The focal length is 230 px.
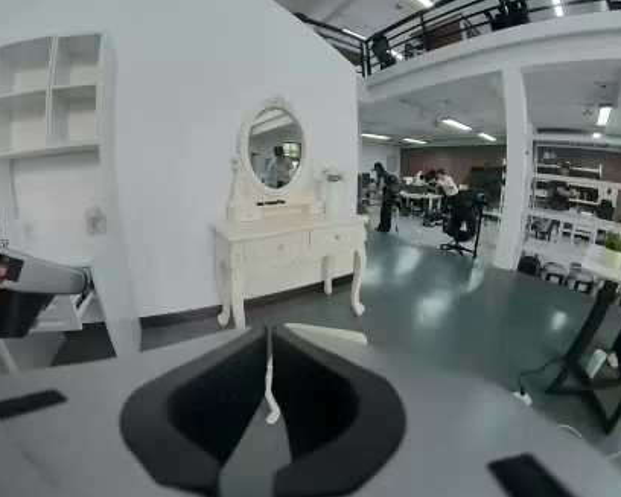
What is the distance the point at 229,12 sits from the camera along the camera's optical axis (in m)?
0.981

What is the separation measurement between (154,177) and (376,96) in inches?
145.89

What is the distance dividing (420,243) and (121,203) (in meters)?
3.816

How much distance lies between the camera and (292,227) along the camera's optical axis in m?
1.278

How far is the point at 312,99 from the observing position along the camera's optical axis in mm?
1505

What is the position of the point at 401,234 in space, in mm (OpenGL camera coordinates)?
(1659, 236, -4187)

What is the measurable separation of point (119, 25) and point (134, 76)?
0.379 m

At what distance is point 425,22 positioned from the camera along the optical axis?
2.341 m

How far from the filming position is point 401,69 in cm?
275.4

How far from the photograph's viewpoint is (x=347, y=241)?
4.924ft

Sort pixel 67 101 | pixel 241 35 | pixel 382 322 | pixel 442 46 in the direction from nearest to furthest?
pixel 67 101, pixel 241 35, pixel 382 322, pixel 442 46

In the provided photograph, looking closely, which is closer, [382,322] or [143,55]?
[143,55]

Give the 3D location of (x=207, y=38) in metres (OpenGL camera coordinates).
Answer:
(-0.602, 1.308, -0.983)

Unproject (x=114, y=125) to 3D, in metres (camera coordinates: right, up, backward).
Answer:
(-1.094, 0.671, -0.888)

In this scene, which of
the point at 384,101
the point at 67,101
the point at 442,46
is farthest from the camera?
the point at 384,101

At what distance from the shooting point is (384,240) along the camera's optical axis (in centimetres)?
363.8

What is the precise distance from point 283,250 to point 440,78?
3.153 m

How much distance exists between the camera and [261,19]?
1.107 metres

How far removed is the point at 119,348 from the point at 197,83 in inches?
60.41

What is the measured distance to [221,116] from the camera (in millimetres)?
1208

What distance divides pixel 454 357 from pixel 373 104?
12.904ft

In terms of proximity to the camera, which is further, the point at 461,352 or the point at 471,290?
the point at 471,290

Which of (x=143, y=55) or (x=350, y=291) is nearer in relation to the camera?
(x=143, y=55)
